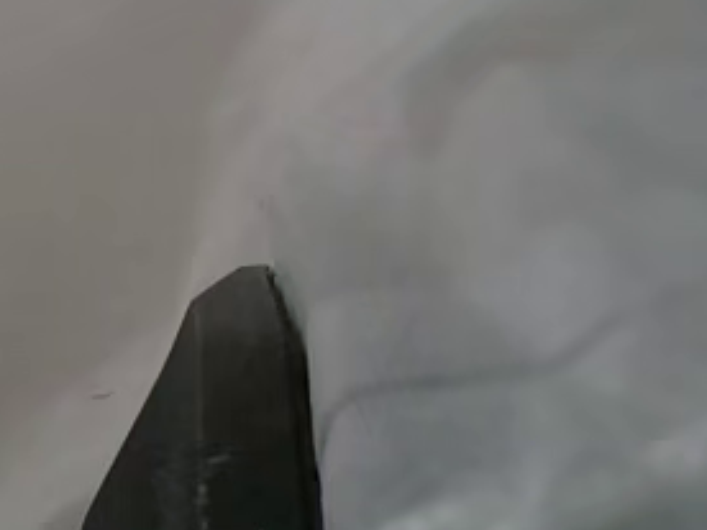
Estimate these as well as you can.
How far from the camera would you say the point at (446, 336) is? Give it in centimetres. 7.3
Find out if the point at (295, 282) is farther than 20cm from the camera No.
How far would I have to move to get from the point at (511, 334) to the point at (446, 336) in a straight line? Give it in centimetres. 0.7
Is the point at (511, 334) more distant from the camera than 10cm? No.
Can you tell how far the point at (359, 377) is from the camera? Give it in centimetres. 6.8
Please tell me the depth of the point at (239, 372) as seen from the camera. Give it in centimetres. 7.0
